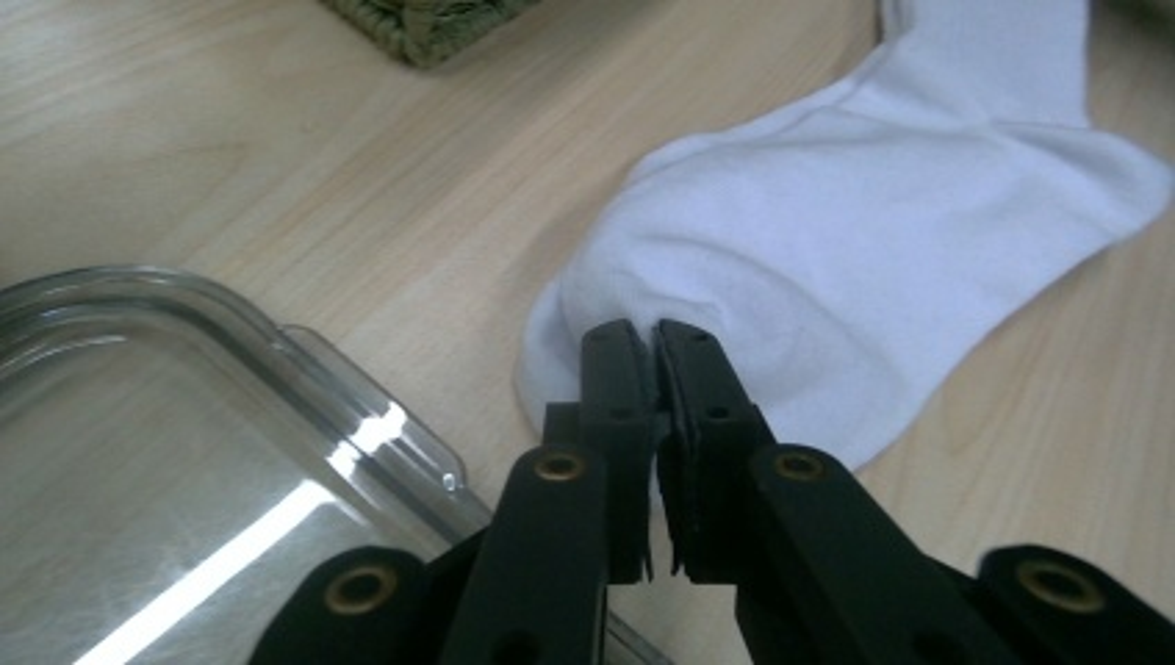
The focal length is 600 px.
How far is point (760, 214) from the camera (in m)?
0.131
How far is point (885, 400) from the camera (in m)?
0.124
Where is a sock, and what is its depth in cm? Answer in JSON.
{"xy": [843, 231], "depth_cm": 14.3}
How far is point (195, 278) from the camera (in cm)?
11.1
